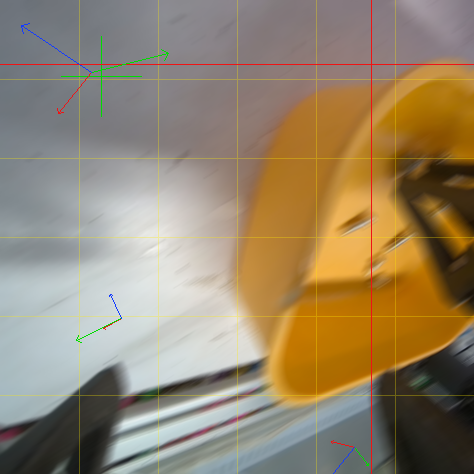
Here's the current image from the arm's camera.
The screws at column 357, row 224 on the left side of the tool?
no

